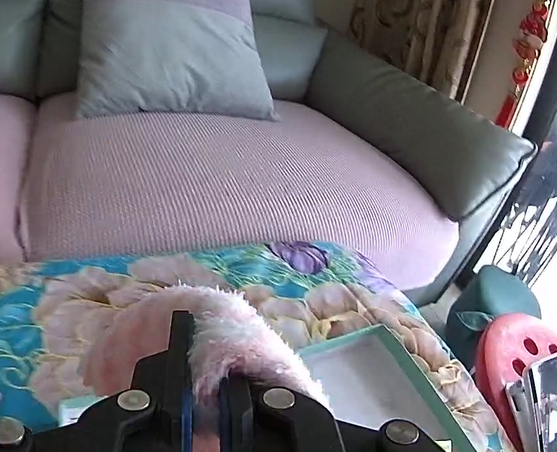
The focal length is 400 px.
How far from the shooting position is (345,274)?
478 mm

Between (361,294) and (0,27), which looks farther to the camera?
(0,27)

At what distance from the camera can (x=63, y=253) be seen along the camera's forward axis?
408mm

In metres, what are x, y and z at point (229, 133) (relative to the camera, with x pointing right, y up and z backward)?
(-0.085, 0.167, -0.705)

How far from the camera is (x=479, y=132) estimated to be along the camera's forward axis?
2.634ft

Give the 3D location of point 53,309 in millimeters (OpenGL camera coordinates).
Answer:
(-197, -77, -311)

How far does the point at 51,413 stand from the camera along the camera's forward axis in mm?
239

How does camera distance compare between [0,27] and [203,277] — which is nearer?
[203,277]

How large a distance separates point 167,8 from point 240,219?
0.489 m

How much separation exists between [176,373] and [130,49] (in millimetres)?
717

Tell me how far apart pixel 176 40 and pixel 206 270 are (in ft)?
1.661

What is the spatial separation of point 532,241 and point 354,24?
3.798 feet

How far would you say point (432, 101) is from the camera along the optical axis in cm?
91.1

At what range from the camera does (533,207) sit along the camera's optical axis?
146.7 centimetres

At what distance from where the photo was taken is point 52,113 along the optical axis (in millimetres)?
687

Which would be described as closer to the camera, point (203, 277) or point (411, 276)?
point (203, 277)

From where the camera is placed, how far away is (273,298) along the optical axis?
0.412m
